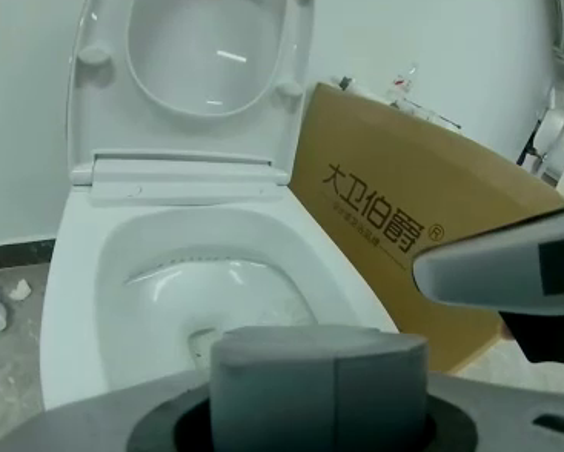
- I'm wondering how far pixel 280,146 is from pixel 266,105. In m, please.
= 0.084
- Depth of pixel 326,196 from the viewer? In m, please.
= 0.694
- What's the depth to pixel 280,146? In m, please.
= 0.442
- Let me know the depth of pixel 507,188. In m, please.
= 0.299
